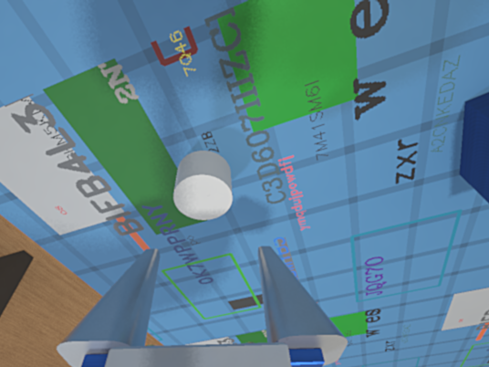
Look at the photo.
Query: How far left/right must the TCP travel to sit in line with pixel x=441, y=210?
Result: Right: 7.3 in.
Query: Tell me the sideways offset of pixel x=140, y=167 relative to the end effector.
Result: Left: 1.9 in.
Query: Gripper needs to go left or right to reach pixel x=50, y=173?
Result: Left.
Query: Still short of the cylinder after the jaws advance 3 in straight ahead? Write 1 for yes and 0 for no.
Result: 0
